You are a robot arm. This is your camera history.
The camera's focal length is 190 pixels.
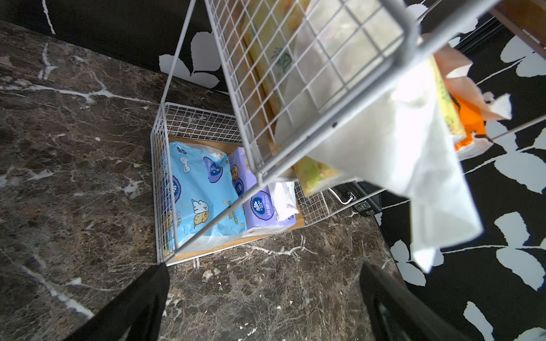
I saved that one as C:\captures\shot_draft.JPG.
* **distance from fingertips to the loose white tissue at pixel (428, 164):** 3.1 inches
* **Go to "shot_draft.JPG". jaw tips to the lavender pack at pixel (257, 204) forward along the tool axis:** 7.0 inches
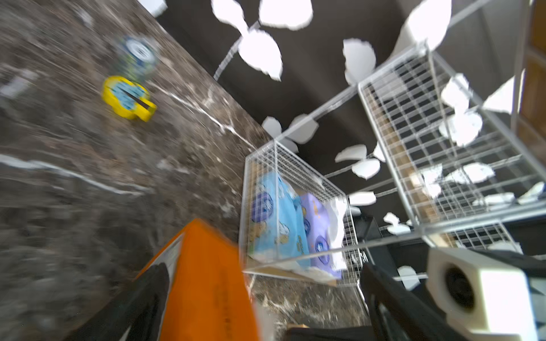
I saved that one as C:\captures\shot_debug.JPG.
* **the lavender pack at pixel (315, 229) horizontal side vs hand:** right
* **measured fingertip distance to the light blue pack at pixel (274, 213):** 8.0 inches
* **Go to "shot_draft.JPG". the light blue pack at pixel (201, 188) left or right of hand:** left
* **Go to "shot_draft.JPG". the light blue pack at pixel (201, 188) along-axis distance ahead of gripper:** 6.4 inches
